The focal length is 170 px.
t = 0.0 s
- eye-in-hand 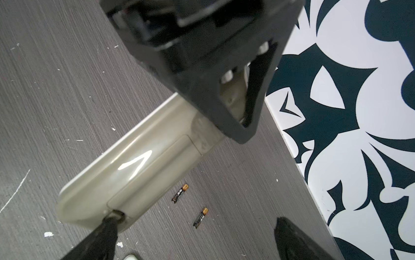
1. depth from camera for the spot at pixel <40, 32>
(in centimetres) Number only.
30
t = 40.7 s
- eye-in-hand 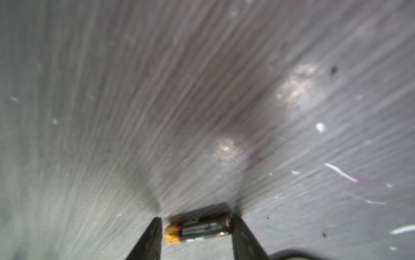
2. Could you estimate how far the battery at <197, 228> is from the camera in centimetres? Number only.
9
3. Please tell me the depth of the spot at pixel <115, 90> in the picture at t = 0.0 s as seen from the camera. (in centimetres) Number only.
34
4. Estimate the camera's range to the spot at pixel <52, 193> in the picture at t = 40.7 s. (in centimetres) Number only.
10
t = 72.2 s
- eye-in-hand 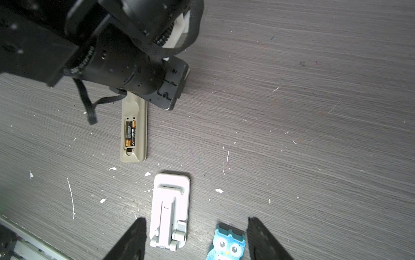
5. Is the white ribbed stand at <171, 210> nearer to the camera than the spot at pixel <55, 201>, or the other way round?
white ribbed stand at <171, 210>
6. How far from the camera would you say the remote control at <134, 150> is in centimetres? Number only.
30
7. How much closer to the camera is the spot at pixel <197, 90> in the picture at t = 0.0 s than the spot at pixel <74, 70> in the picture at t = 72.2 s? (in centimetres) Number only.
6
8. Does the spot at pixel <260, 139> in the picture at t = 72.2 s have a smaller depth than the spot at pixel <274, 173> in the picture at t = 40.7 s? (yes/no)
No
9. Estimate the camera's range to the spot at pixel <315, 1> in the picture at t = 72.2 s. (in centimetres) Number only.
31
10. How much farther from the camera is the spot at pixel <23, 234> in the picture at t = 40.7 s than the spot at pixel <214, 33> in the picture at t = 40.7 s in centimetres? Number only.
11
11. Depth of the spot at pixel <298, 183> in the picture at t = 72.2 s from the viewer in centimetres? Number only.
27
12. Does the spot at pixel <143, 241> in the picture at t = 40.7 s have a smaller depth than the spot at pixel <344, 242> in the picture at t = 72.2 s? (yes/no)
Yes
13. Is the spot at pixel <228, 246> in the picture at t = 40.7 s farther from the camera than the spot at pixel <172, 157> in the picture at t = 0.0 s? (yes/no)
Yes
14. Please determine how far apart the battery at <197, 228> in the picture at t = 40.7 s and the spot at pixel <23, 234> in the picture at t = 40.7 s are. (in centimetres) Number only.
19
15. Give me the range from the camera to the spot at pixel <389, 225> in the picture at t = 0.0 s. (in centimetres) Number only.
47
